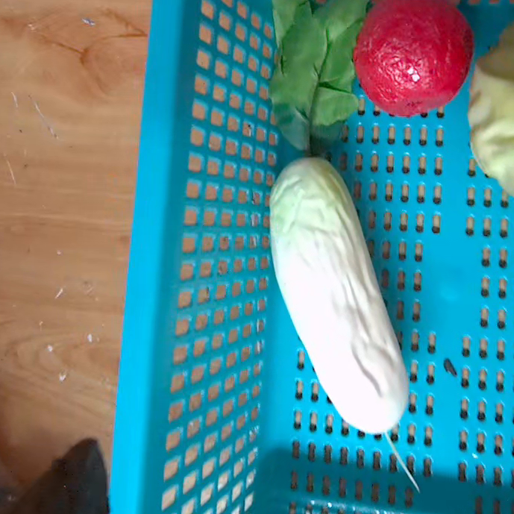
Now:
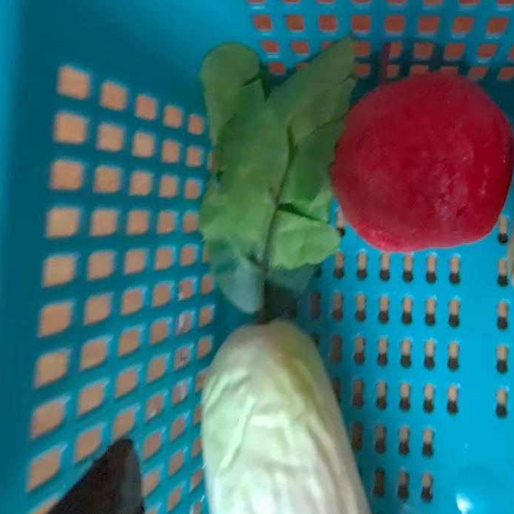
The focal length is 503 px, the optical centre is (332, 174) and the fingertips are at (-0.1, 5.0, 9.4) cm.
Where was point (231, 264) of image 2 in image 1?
[289, 117]
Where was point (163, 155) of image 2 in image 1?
[249, 53]
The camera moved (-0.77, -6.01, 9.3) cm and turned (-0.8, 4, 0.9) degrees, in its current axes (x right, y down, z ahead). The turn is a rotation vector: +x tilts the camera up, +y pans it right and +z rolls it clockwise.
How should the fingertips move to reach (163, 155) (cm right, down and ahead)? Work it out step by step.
Match in image 1: (249, 53)
Lens distortion: small, but non-square pixels can throw off triangulation
Depth ≈ 15.6 cm
Right of the camera = (x − centre x) × depth ÷ focal length = (163 − 332) × 15.6 ÷ 503 = -5.2 cm
Down from the camera = (y − centre y) × depth ÷ focal length = (155 − 174) × 15.6 ÷ 503 = -0.6 cm
From the fingertips = (right, down, depth) − fingertips = (-5.2, -0.6, 15.6) − (-0.1, 5.0, 9.4) = (-5.1, -5.6, 6.2) cm
Is that point where the fingertips would close? no
